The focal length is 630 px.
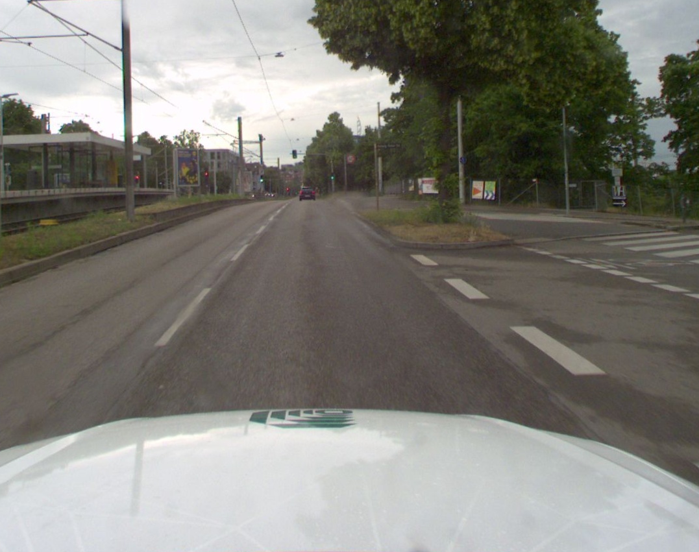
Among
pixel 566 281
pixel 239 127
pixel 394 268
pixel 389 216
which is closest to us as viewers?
pixel 566 281

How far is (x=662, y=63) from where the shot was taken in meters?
44.2

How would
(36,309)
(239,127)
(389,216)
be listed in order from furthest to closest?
(239,127)
(389,216)
(36,309)

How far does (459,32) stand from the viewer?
48.9ft

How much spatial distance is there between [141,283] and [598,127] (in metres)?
32.8

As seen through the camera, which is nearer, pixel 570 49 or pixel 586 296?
pixel 586 296

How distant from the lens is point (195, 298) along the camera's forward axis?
26.2 ft

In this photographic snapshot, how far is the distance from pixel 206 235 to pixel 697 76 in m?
37.3

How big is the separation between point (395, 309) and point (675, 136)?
43.1 meters

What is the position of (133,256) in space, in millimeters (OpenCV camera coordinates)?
(-4396, -382, 12509)

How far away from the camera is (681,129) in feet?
141

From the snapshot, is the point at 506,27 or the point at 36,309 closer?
the point at 36,309

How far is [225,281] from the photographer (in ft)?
29.8

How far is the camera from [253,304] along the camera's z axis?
7494 mm

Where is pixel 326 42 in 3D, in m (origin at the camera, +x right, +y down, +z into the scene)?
(-0.59, -5.68, 14.90)

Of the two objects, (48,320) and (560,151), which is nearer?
(48,320)

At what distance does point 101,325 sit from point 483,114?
31.4m

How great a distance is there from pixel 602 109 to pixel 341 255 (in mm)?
29558

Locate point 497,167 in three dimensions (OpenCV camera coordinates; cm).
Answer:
(818, -610, 3570)

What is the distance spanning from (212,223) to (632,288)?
15.8 meters

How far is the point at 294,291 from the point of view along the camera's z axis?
821 cm

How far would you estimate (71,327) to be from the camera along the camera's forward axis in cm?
652

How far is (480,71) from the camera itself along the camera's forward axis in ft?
54.0
